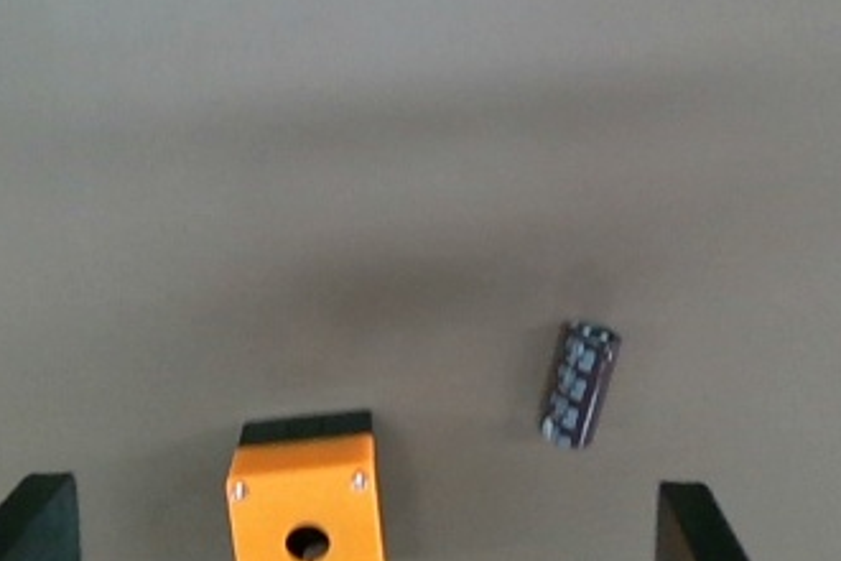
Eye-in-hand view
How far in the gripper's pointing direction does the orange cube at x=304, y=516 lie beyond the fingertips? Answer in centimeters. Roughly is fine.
About 30 cm
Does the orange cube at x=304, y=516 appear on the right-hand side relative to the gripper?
No
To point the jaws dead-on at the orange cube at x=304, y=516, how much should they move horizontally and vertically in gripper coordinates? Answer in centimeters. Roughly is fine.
Left: 5 cm, down: 16 cm
